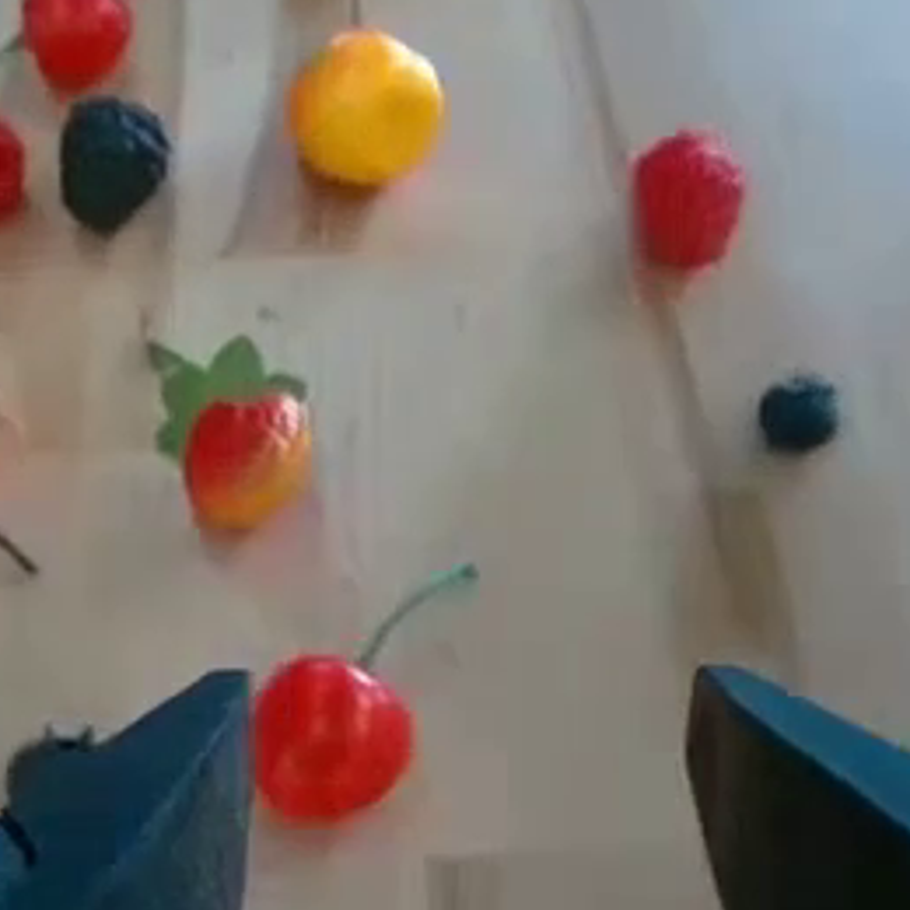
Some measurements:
**Question:** Edge to edge, how wide is the dark berry near (110, 134) in centimetres? Just the number.
**Answer:** 2.1

**Question:** So how far away from us is the dark berry near (110, 134) in this picture in centimetres? Just the number.
**Answer:** 23.5

